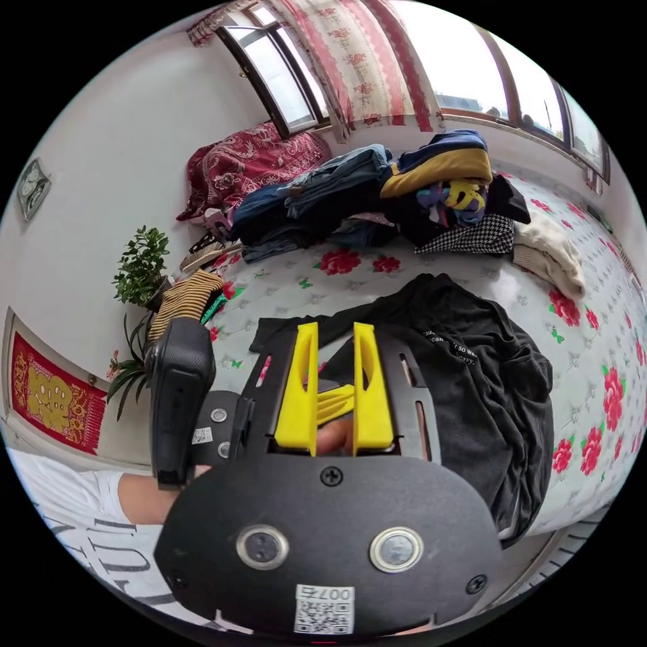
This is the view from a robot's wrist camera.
<question>Estimate depth: pixel x=399, y=290.</question>
<answer>16.3 inches</answer>
<question>Let me know the depth of pixel x=249, y=214.</question>
<answer>23.7 inches</answer>
<question>Estimate the real-world distance between pixel x=249, y=214 and pixel x=192, y=251.</question>
<answer>26.1 inches</answer>
